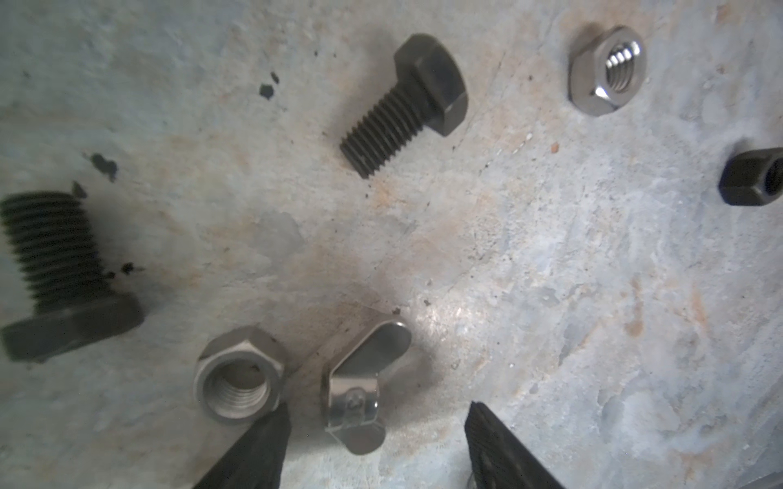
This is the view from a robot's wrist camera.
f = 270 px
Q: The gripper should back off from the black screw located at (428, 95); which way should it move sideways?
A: left
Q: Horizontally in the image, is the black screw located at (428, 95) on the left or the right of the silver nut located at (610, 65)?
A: left
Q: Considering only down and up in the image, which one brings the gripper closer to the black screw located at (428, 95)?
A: up
